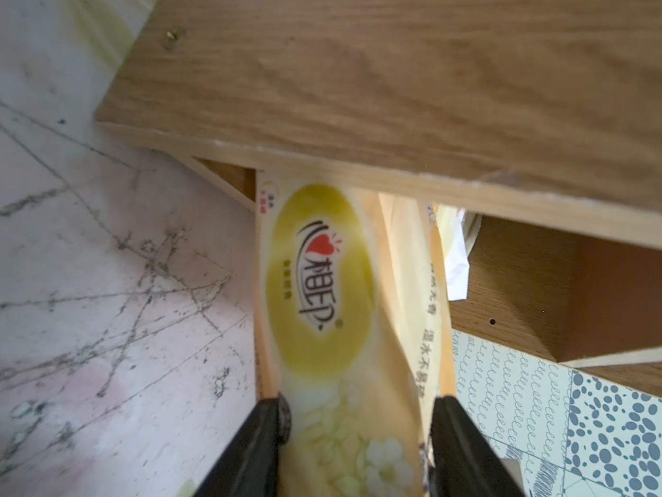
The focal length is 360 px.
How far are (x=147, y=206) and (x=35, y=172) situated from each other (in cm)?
3.2

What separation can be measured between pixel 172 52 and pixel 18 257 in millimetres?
64

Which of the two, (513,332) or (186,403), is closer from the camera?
(186,403)

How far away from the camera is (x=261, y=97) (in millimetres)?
79

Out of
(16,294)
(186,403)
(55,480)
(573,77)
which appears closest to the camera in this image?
(573,77)

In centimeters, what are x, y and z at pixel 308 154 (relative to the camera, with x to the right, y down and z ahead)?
(-0.4, -1.8, 7.0)

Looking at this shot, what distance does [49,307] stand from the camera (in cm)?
10.7

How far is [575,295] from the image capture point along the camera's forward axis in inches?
11.56

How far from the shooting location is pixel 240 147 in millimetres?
78

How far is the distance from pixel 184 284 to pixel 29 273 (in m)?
0.051

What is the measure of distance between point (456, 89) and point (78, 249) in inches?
4.34

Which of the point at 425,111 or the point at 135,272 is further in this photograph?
the point at 135,272

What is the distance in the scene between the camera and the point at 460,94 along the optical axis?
60 millimetres

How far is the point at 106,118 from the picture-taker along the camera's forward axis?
0.101 metres

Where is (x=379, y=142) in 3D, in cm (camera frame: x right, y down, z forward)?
(0.9, -1.8, 6.4)

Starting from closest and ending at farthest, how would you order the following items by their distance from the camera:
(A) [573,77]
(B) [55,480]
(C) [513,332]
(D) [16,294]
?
1. (A) [573,77]
2. (D) [16,294]
3. (B) [55,480]
4. (C) [513,332]

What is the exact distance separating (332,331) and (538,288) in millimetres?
304

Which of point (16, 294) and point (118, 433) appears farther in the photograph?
point (118, 433)

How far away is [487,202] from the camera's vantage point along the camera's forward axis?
0.058 meters

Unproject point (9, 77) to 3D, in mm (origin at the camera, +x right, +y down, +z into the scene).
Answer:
(-75, -38, 86)

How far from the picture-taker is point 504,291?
1.087 ft

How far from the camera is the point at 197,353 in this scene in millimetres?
160
